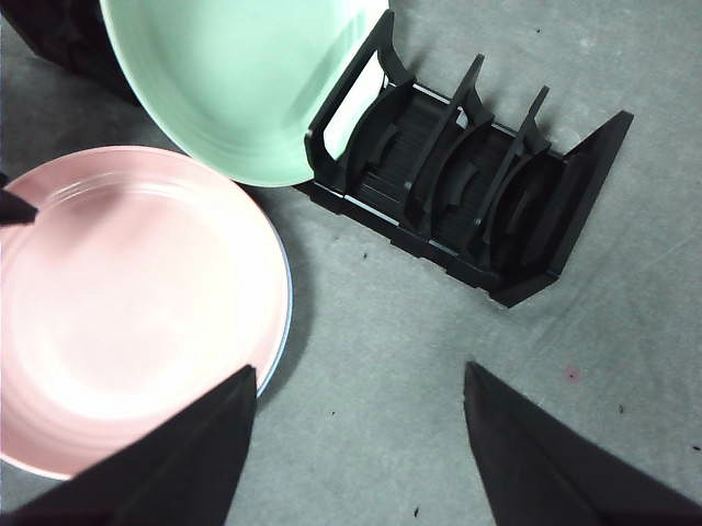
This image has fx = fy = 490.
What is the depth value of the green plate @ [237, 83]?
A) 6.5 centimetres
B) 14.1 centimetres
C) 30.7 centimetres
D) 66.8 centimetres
C)
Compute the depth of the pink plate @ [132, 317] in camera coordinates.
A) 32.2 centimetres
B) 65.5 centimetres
A)
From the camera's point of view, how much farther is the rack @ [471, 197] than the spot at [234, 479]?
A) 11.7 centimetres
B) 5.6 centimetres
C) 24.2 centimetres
C)
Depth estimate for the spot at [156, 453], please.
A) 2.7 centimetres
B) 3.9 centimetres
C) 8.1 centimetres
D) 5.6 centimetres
C)
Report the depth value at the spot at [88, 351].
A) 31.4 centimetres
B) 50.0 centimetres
A)
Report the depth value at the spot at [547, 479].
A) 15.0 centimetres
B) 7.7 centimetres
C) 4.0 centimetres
B)
